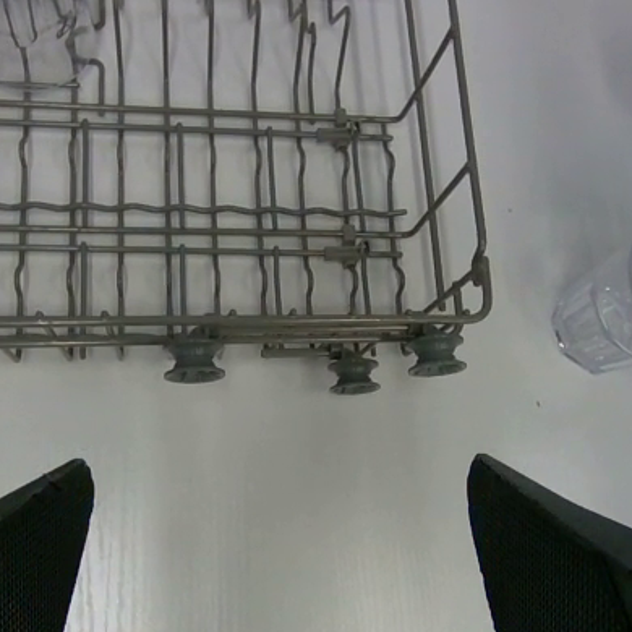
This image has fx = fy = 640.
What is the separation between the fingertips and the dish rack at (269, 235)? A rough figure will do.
0.28 m
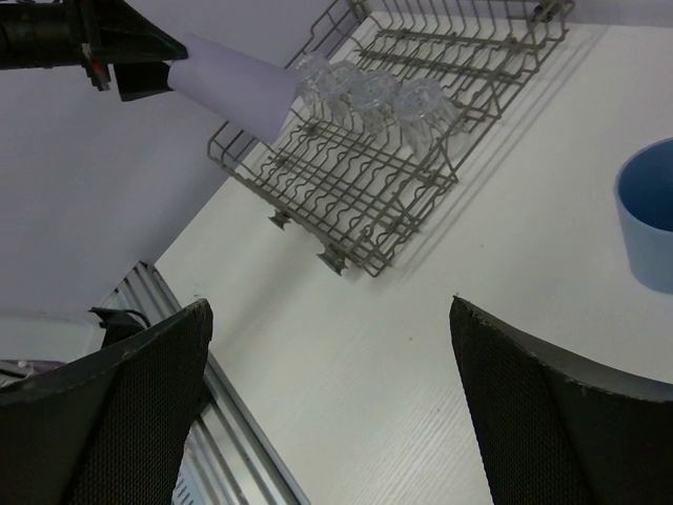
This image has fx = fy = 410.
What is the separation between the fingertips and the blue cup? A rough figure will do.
0.33 m
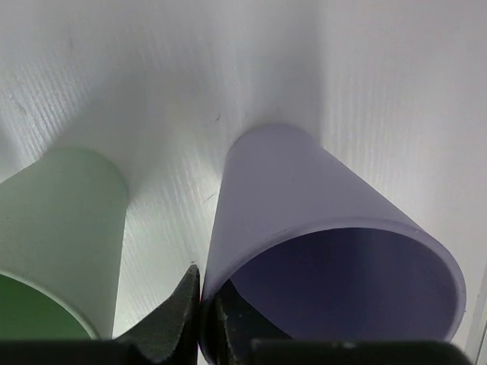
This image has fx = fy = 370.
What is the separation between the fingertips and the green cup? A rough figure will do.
0.07 m
